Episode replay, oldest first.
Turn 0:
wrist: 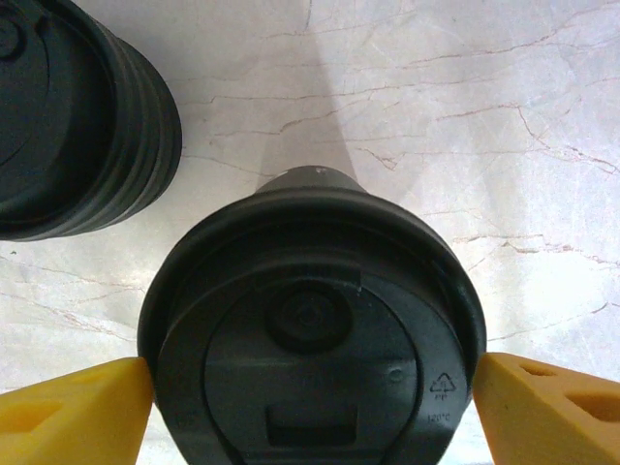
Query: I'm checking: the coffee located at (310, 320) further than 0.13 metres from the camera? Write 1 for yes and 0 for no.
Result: 0
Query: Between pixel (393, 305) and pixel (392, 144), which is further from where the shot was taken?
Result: pixel (392, 144)
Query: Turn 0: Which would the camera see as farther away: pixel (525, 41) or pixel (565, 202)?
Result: pixel (565, 202)
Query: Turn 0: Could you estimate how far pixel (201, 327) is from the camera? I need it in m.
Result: roughly 0.081 metres
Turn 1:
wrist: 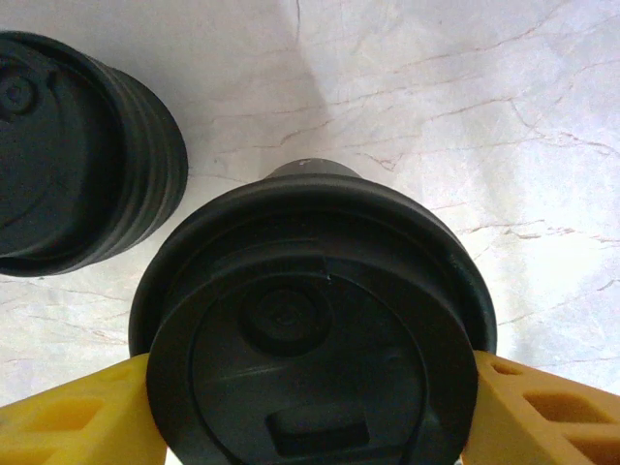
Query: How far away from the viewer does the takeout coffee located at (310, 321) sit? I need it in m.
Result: roughly 0.076 metres
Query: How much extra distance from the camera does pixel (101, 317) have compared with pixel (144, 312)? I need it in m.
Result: roughly 0.143 metres
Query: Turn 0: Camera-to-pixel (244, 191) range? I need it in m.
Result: roughly 0.194 metres
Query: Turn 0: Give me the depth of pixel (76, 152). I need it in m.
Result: roughly 0.118 metres
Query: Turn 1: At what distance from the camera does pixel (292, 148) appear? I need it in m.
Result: roughly 0.192 metres
